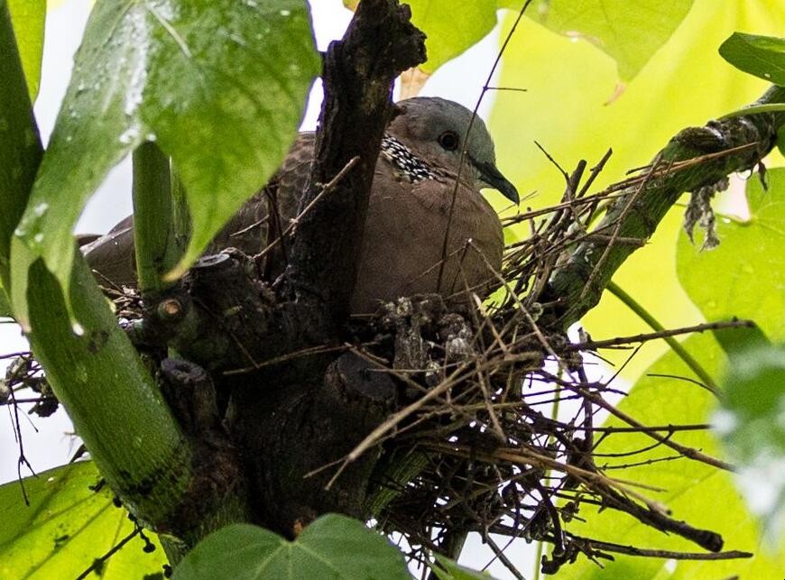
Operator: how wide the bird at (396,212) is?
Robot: The bird at (396,212): about 8.6cm.
